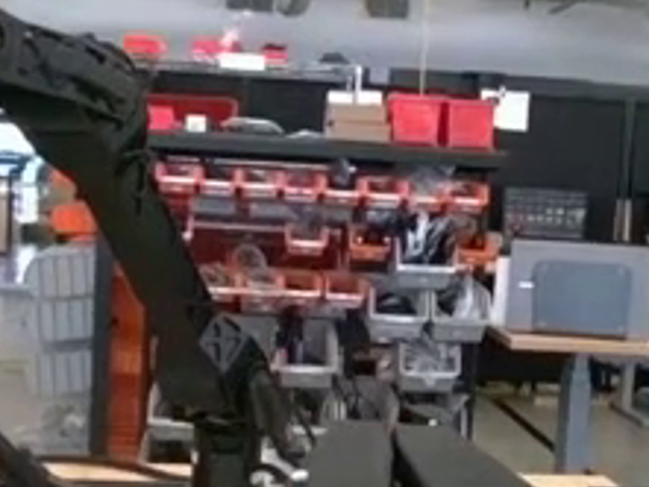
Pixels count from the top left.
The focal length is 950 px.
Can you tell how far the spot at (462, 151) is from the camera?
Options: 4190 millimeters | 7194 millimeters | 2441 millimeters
2441 millimeters
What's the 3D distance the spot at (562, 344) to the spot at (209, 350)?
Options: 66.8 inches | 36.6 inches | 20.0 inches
66.8 inches
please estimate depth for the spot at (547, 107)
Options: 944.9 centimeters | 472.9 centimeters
472.9 centimeters
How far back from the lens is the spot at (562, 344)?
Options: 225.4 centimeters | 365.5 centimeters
225.4 centimeters
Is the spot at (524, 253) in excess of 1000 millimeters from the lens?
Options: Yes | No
Yes
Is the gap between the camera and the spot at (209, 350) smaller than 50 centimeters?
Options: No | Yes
No
